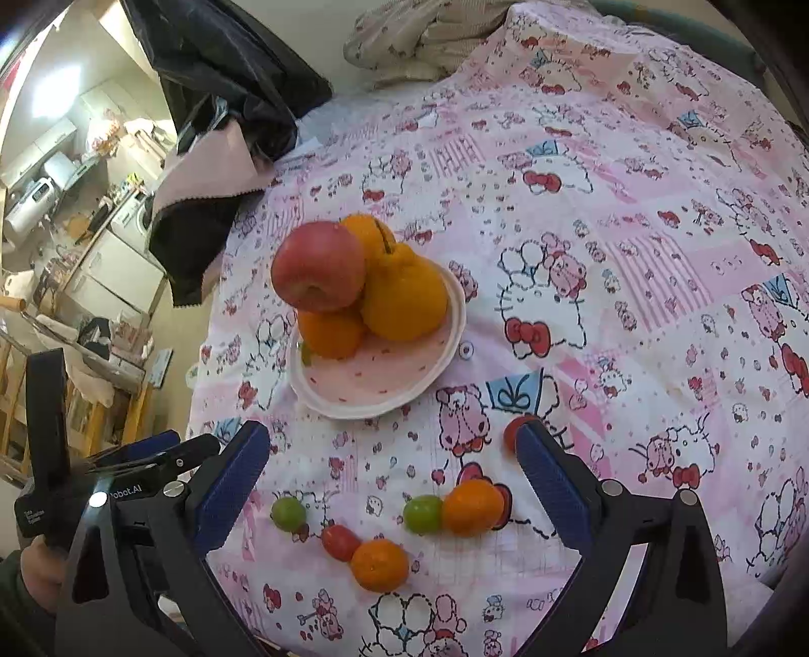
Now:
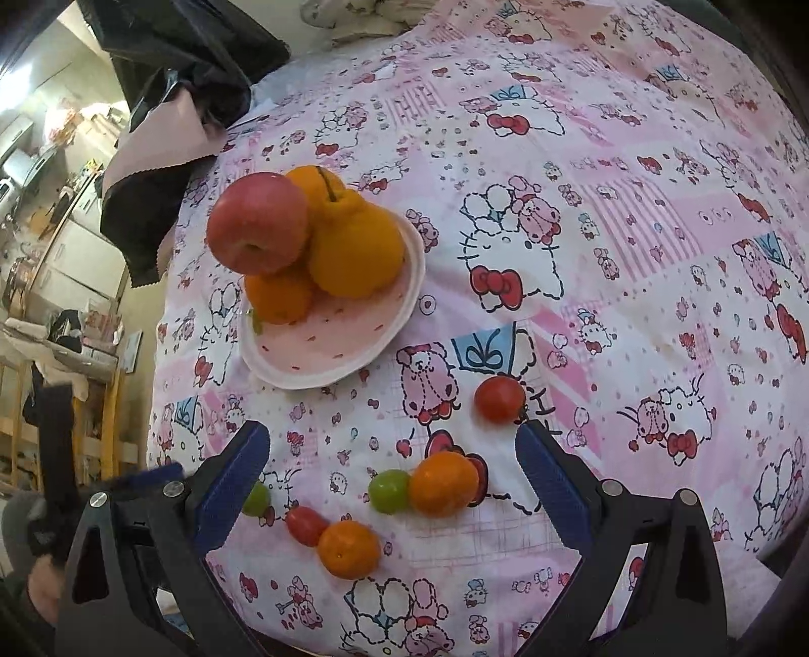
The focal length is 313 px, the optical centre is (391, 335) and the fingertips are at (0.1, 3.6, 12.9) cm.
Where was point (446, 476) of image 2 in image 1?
[473, 499]
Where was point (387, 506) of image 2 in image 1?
[419, 527]
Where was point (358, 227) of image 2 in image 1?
[409, 279]
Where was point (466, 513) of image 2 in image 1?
[490, 536]
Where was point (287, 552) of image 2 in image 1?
[317, 566]
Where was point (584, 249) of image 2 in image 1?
[606, 302]
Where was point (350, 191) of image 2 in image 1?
[400, 244]
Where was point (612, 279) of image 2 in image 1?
[629, 330]
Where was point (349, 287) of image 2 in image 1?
[397, 331]
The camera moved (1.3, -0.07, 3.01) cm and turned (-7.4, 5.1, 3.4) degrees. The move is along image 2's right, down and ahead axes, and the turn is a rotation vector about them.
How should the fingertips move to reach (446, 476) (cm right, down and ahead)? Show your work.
Same point in image 1: (473, 499)
Lens distortion: too large to triangulate
Depth ≈ 16.9 cm
Right of the camera ≈ 3.2 cm
Down from the camera ≈ 8.3 cm
From the fingertips = (right, down, depth) - fingertips = (3.2, 8.3, 16.9) - (0.1, 3.6, 12.9) = (3.1, 4.7, 4.0) cm
If I closed now, would that point be between the fingertips? no
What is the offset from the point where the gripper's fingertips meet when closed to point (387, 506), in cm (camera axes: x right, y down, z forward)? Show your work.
Same point in image 1: (419, 527)
Lens distortion: too large to triangulate
Depth ≈ 18.6 cm
Right of the camera ≈ -0.3 cm
Down from the camera ≈ 11.3 cm
From the fingertips = (right, down, depth) - fingertips = (-0.3, 11.3, 18.6) - (0.1, 3.6, 12.9) = (-0.4, 7.7, 5.7) cm
If I closed now, would that point be between the fingertips? no
